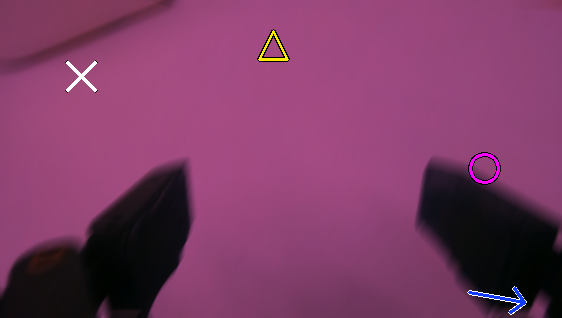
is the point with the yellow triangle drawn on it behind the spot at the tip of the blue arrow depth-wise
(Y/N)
Y
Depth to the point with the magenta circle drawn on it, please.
15.9 centimeters
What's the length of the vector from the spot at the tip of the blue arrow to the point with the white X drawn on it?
33.7 centimeters
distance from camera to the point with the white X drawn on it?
27.1 centimeters
